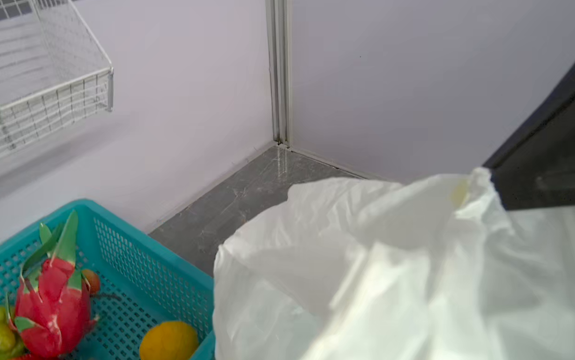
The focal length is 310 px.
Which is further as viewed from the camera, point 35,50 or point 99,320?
point 99,320

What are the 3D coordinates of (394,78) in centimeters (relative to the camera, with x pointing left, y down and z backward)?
(-18.7, -16.8, -62.4)

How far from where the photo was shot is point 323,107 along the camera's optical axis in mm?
739

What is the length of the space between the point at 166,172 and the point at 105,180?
12.0 cm

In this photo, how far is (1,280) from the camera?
383 mm

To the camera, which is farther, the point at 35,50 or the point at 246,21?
the point at 246,21

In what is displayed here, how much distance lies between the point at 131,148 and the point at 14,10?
22.9 centimetres

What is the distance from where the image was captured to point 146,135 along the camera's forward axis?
535mm

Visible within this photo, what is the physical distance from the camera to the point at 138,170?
1.767ft

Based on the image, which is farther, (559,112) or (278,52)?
(278,52)

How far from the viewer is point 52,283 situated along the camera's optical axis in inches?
13.87

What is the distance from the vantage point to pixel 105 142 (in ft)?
1.57

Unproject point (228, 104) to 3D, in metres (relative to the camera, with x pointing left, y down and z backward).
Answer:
(0.130, -0.149, -0.674)

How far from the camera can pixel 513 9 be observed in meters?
0.50

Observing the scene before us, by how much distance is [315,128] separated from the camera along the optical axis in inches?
30.40

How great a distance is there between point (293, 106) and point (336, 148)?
0.14 m

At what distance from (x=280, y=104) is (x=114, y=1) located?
0.42 m

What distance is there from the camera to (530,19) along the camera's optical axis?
1.612 feet

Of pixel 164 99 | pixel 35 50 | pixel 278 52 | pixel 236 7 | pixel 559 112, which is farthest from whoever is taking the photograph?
pixel 278 52

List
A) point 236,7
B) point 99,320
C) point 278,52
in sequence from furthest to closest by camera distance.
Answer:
point 278,52
point 236,7
point 99,320

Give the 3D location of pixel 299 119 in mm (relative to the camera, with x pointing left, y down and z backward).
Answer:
(-22, -135, -793)

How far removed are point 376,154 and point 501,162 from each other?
0.60 m

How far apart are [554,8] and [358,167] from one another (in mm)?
368
